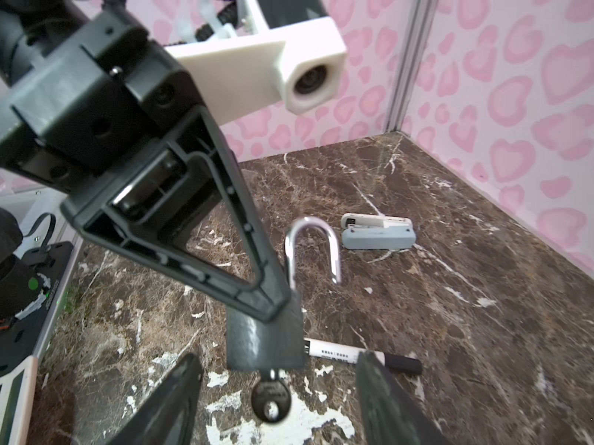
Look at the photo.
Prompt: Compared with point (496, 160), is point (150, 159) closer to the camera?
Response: Yes

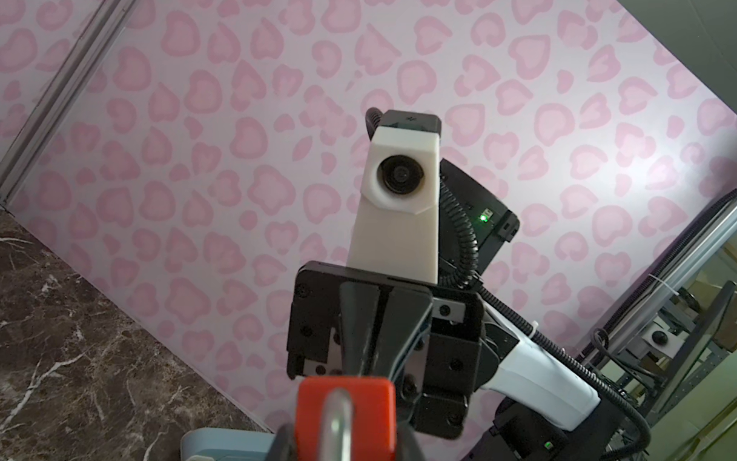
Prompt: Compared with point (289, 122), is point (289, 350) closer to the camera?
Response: Yes

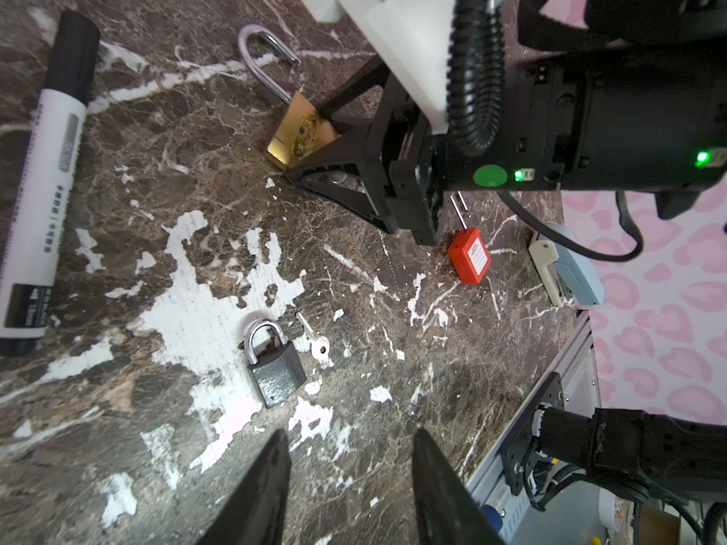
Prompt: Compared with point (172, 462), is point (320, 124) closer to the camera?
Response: No

